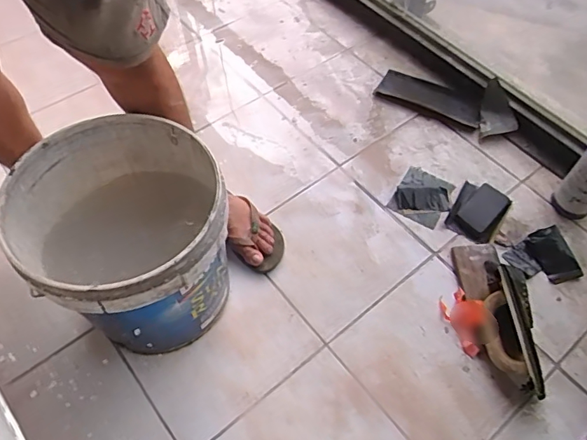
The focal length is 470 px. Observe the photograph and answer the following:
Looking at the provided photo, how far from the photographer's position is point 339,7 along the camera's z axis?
159.5cm

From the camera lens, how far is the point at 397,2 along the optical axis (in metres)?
1.448

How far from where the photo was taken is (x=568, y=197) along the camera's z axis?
103.0 cm

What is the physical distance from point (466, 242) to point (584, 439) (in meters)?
0.418

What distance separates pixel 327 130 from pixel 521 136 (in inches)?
19.60

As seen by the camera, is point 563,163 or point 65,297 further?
point 563,163

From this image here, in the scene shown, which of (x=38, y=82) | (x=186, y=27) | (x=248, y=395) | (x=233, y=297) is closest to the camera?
(x=248, y=395)

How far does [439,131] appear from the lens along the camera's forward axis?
1.233 m

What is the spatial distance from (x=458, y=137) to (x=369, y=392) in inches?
27.53

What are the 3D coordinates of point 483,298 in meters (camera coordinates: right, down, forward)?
(0.381, 0.157, 0.935)

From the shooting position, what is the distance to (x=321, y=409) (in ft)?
2.789

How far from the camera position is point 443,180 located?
1131 mm

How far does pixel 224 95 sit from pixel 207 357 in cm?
72.0

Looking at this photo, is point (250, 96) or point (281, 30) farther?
point (281, 30)

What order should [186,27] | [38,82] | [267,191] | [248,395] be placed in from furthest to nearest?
1. [186,27]
2. [38,82]
3. [267,191]
4. [248,395]

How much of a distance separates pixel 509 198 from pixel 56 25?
951 mm

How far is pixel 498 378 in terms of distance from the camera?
34.28 inches

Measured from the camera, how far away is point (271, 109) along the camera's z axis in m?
1.276

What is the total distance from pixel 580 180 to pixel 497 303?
0.330m

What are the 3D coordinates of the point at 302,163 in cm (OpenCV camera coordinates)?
(2.3, -14.2, 117.6)

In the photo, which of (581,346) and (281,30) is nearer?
(581,346)

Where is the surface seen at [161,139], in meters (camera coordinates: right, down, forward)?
(-0.218, -0.134, 0.793)

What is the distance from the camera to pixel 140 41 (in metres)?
0.646
